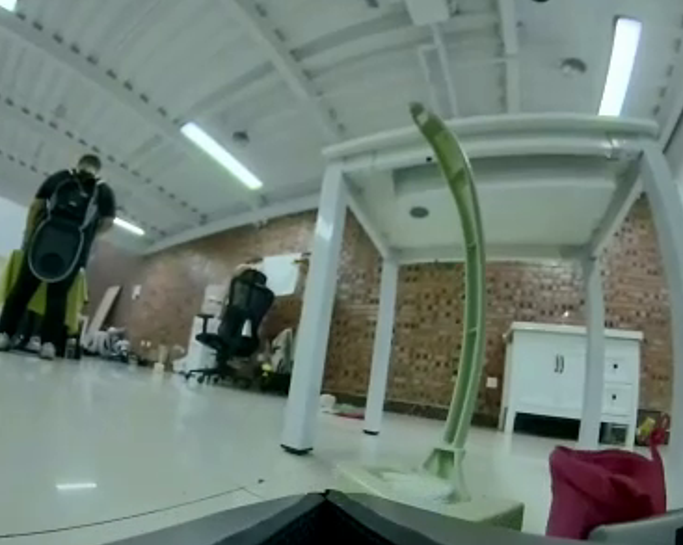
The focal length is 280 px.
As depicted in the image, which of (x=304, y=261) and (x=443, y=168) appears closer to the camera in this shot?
(x=443, y=168)

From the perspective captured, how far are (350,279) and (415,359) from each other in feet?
3.838

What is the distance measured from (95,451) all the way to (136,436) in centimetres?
13.4

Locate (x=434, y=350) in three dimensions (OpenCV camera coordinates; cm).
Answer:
(88.3, 69.9, 251.1)

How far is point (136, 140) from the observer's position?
3385 millimetres

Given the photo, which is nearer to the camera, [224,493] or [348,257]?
[224,493]

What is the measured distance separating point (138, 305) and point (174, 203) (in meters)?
2.385

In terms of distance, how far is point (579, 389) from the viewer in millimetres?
1526

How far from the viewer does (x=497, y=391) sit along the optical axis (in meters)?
2.122

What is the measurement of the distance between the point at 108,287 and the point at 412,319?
7.684m

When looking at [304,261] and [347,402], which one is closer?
[347,402]

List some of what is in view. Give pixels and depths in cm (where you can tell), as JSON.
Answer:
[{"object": "toilet brush", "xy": [473, 307], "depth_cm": 19.9}, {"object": "holder", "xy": [430, 482]}, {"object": "cloth", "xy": [605, 490]}]

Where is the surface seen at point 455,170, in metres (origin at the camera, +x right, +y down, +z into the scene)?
(0.102, -0.096, 0.255)

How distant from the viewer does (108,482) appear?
0.190 m

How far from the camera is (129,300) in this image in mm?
5538

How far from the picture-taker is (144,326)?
15.837ft

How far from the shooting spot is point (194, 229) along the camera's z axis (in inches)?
205.69

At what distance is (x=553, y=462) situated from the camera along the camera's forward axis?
13.2cm
